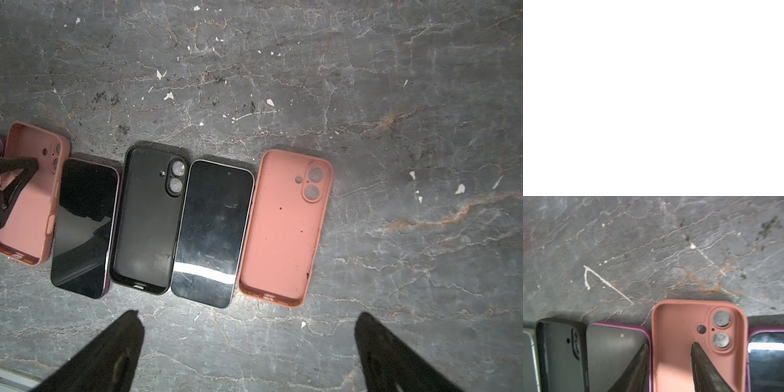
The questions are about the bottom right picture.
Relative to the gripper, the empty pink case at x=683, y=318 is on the right.
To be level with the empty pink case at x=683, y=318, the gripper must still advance 1.4 centimeters.
